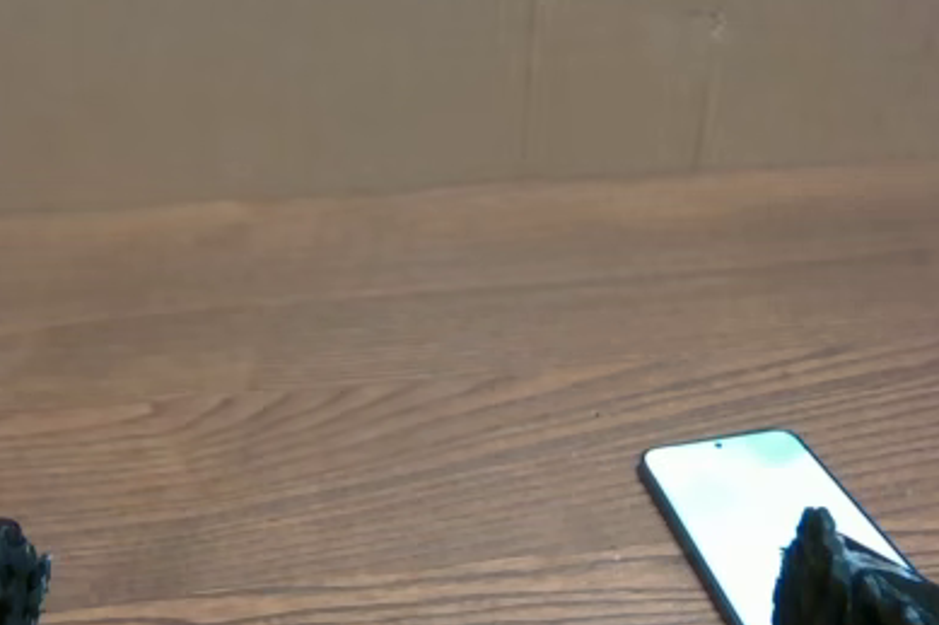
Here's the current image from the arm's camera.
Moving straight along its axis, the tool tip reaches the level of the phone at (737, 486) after 18.6 centimetres.
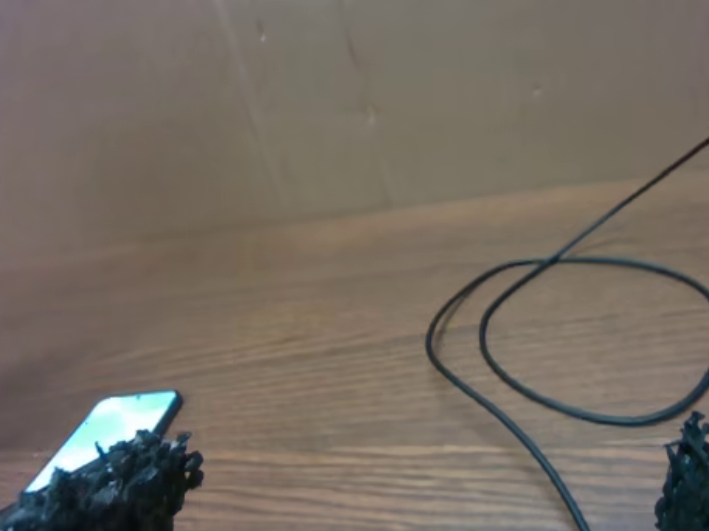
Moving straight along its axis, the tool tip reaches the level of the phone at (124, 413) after 23.3 centimetres.
